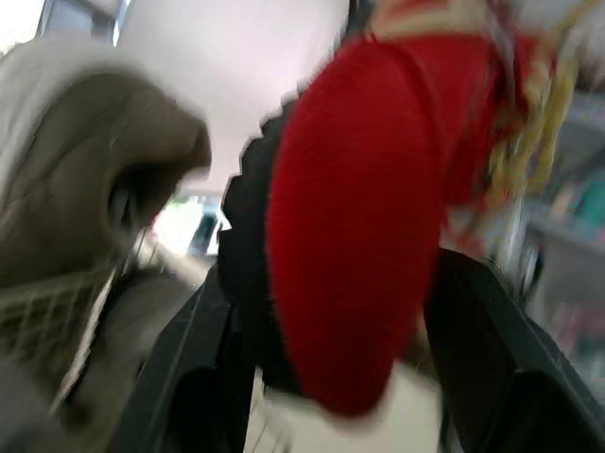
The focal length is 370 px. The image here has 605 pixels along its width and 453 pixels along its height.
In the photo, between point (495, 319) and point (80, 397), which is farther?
point (80, 397)

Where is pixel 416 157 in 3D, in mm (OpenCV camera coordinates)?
(19, -12, 63)

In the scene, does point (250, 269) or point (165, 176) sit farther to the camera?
point (165, 176)

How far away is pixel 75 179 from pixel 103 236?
0.03 m

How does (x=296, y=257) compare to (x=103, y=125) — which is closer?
(x=296, y=257)

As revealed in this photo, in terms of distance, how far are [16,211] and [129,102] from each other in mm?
77

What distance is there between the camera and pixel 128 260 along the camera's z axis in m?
0.21

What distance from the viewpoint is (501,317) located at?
0.07m

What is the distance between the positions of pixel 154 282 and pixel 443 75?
0.19 m

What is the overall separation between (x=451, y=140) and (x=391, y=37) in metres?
0.03

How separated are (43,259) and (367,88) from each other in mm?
187

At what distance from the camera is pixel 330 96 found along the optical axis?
0.07 metres

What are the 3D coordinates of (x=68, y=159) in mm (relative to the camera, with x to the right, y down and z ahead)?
(-114, -32, 179)

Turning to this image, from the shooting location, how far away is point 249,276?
71mm

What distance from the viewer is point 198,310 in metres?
0.07

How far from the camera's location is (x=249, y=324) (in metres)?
0.07

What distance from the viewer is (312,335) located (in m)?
0.06

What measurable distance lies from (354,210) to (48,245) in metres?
0.18

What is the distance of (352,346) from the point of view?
6.1 cm

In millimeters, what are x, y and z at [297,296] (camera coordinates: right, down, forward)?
(-1, 12, 61)

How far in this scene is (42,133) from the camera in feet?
0.61
